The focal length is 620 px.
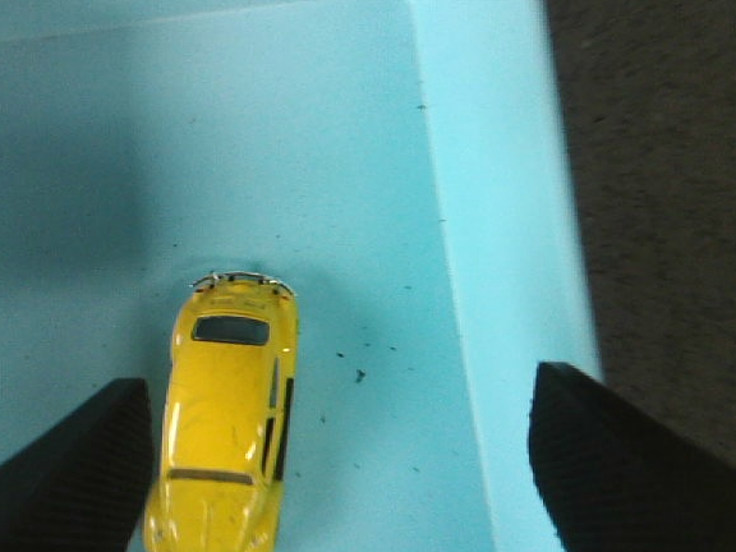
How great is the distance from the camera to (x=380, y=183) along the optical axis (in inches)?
10.63

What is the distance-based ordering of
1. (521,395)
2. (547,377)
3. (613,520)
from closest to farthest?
(613,520), (547,377), (521,395)

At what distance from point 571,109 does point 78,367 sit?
23.9cm

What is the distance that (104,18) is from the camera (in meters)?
0.256

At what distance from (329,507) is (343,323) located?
7.3 cm

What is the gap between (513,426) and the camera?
9.35 inches

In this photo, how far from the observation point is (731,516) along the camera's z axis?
67 millimetres

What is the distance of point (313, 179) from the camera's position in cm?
26.8

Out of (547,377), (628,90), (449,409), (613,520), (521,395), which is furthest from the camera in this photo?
(628,90)

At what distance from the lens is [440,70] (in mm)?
263

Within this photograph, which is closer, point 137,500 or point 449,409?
point 137,500

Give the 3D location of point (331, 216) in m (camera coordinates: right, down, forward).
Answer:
(-0.016, -0.026, 0.267)

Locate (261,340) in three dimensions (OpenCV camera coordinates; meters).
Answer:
(-0.039, 0.023, 0.228)

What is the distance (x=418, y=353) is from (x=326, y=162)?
90mm

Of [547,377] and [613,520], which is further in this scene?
[547,377]

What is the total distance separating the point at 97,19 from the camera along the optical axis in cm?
25.6

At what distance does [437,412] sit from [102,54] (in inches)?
8.19

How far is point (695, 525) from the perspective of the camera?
0.217 feet

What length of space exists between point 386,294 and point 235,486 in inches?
3.81

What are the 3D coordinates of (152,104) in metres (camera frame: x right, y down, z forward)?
(-0.093, -0.074, 0.267)

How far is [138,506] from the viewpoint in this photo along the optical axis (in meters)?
0.097

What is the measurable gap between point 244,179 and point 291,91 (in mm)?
44

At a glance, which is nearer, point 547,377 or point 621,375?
point 547,377
